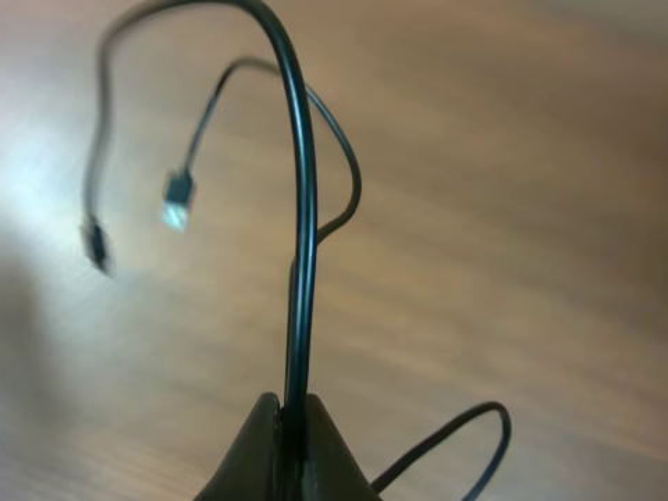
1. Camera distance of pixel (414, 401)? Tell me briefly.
Close to 37.4 cm.
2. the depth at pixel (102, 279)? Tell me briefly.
36.1 cm, roughly.
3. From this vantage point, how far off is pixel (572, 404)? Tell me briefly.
About 39.2 cm from the camera.
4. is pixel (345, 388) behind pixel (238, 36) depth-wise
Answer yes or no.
No.
